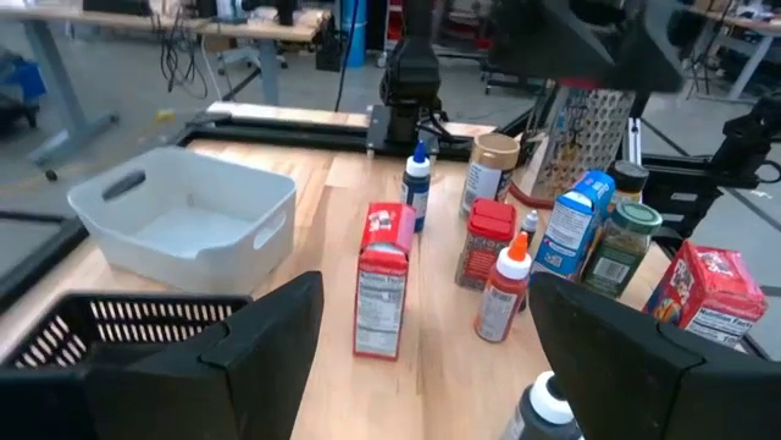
If the narrow red carton @ (388,230) had to go to where the white lid @ (552,408) is, what would the move be in the camera's left/right, up/down and forward/back directions? [centimetres]

right by 9.9, down by 10.6 and back by 6.9

Would you say the white lid is closer to the viewer than the jar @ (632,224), or farther from the viewer?

closer

To reach the narrow red carton @ (388,230), does the jar need to go left or right, judging by the image?

left

Image-space vertical direction needed to move the jar onto the white lid: up or down?

down

